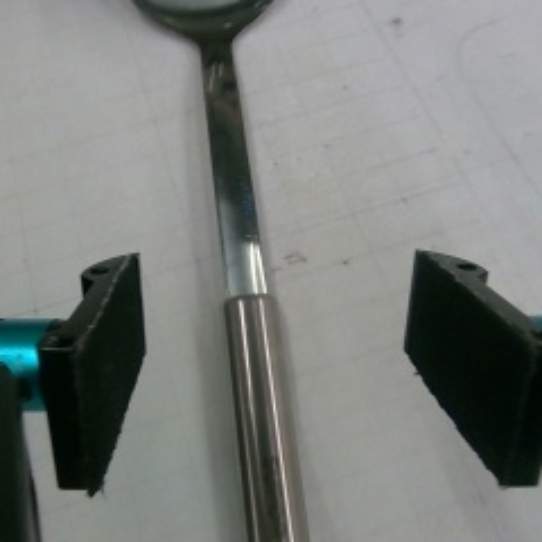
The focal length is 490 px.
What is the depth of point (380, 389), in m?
0.187
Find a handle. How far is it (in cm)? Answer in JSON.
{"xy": [263, 418], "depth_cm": 17.2}
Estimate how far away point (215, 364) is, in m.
0.194
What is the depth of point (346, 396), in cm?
18.6
